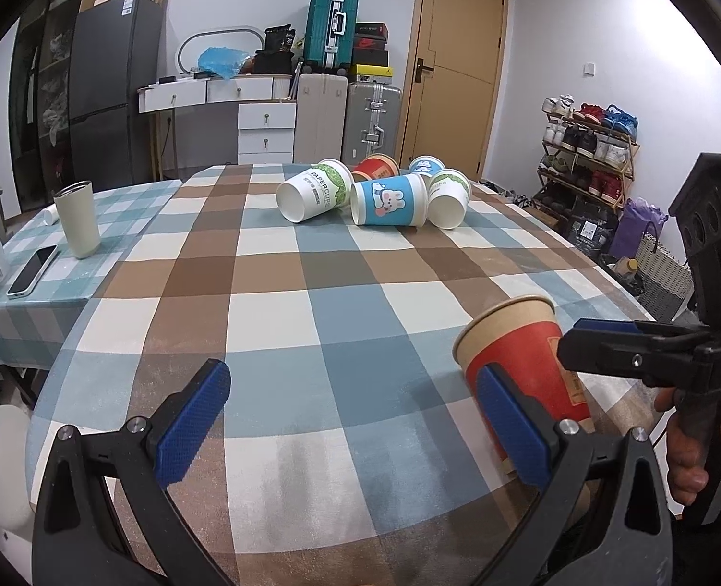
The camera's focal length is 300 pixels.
how far away is the red cup at 377,166 from the camera in this shot
Give it in centimeters. Roughly is fine. Spell it out.
Answer:
Forty-two centimetres.
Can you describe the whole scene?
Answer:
A table covered in a brown, blue and white checked cloth fills most of the view, with a group of paper cups lying at the far end and a red one close to the grippers. Behind it are suitcases, a white set of drawers, a dark fridge-like cabinet and a closed wooden door. Shoes are stacked on a rack against the white wall on the right.
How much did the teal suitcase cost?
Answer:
The photo doesn't show what the suitcase cost, so I can't tell.
Distance of the shoe rack at 585,152 from the lens? Give it in centimeters. Roughly is fine. Spell it out.
Answer:
One hundred twenty-five centimetres.
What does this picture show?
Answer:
It shows black gripper jaws with blue pads over a table with a checked cloth, with several paper cups on it and a room full of household items behind.
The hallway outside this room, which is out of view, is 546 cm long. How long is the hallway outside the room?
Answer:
546 cm
Between the red cup at 377,166 and the shoe rack at 585,152, how far is it? Give it in centimeters. Roughly is fine. Spell it out.
Answer:
One hundred seventy-one centimetres.
